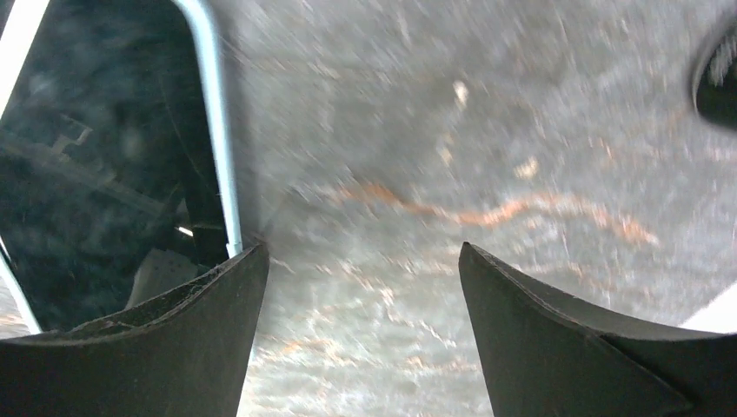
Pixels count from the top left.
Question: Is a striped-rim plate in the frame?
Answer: No

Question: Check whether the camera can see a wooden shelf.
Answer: No

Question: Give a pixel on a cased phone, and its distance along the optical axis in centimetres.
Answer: (x=104, y=174), 12.5cm

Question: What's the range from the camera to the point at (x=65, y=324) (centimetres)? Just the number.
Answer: 14.9

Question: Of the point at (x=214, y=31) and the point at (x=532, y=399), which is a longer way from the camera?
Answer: point at (x=214, y=31)

